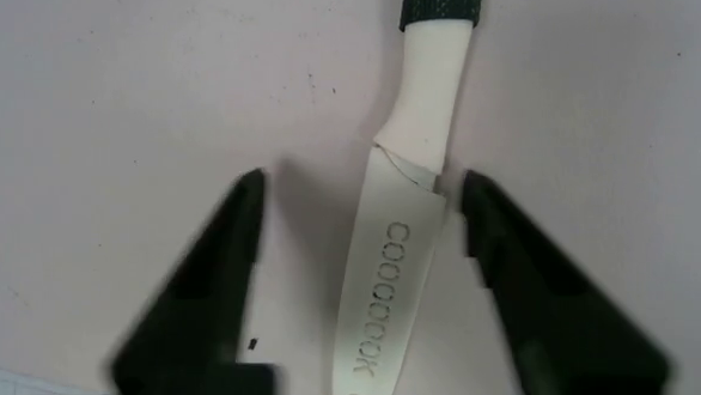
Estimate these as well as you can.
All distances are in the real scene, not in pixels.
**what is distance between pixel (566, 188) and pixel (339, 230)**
~7.9 centimeters

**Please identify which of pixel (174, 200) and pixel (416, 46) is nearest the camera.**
pixel (416, 46)

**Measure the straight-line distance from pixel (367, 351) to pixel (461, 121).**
~8.7 centimeters

